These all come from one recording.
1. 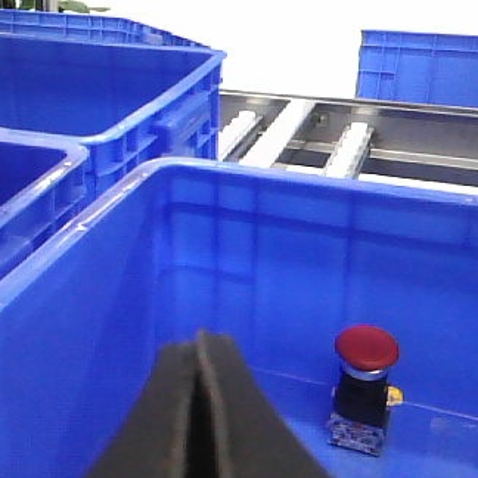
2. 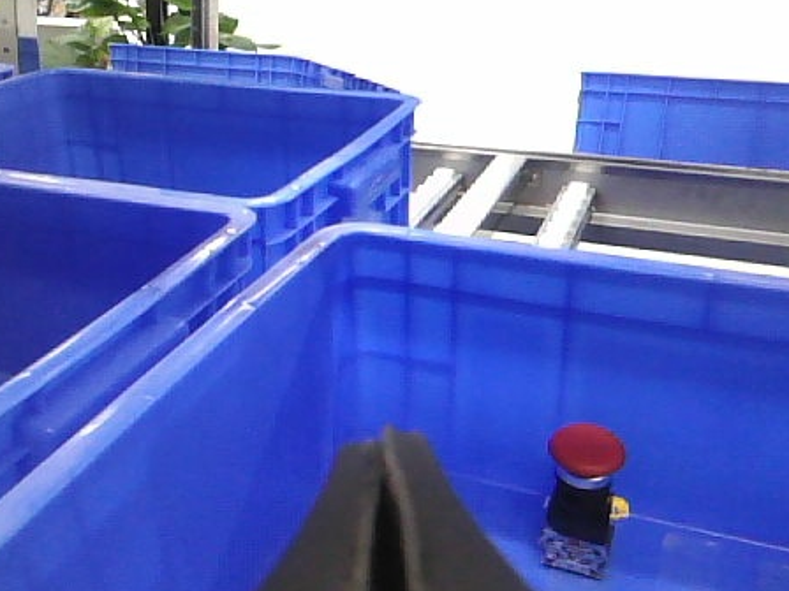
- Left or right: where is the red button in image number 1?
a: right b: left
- a: right
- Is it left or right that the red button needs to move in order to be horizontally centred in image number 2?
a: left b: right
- a: left
